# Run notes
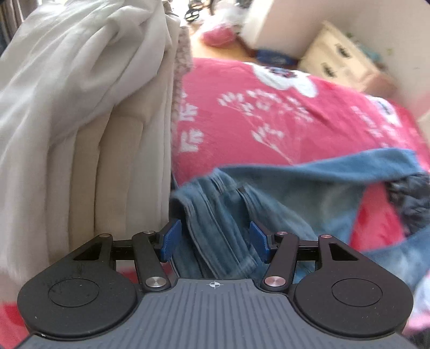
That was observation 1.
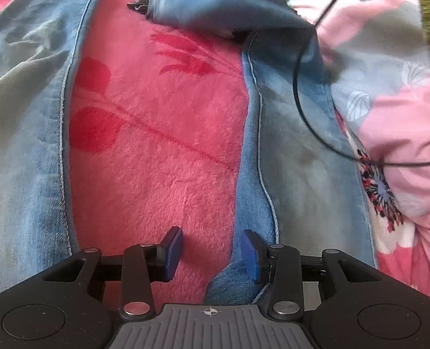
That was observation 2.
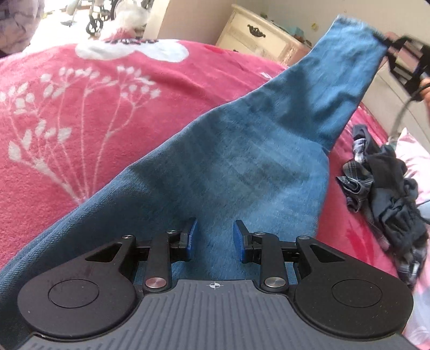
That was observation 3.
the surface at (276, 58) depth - 827mm
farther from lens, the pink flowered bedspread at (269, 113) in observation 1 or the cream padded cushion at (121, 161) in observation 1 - the pink flowered bedspread
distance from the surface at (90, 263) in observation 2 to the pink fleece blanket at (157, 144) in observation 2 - 126mm
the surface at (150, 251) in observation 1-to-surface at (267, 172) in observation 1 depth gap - 172mm
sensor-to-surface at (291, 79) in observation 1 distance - 394mm
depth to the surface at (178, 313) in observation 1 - 48mm
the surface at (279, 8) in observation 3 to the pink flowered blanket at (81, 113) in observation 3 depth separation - 857mm
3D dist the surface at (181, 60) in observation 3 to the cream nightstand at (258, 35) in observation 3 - 850mm
